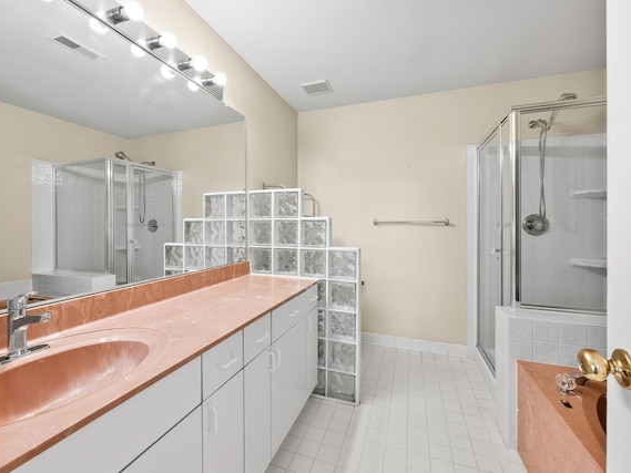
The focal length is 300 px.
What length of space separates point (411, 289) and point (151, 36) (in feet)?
8.45

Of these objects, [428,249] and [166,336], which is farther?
[428,249]

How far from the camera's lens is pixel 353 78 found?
239 cm

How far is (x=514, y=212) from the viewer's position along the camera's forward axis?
185 cm

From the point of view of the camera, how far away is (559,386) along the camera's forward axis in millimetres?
1357

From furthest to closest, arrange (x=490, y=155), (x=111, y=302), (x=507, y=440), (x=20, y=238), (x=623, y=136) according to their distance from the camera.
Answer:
1. (x=490, y=155)
2. (x=507, y=440)
3. (x=111, y=302)
4. (x=20, y=238)
5. (x=623, y=136)

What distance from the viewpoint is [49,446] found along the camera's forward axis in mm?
498

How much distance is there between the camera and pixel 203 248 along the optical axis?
1734 mm

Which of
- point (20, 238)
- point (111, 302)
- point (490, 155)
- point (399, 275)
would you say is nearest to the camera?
point (20, 238)

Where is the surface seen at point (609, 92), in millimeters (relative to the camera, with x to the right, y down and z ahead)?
(555, -273, 579)

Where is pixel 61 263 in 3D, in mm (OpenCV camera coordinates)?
(-916, 96, 1045)

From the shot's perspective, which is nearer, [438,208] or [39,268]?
[39,268]

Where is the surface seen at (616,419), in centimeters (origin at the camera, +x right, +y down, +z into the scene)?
(54, 33, 56)

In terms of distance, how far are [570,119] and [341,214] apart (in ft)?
6.06

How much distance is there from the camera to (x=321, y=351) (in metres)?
2.03

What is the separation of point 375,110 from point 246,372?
2.53 meters

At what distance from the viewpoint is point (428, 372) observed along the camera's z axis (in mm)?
2381

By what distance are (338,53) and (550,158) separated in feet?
5.51

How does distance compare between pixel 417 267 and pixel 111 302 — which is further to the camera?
pixel 417 267

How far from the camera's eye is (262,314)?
48.2 inches

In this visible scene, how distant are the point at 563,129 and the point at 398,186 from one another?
3.96 feet

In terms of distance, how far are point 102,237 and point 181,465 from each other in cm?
88

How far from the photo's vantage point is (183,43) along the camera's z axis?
1.59 meters
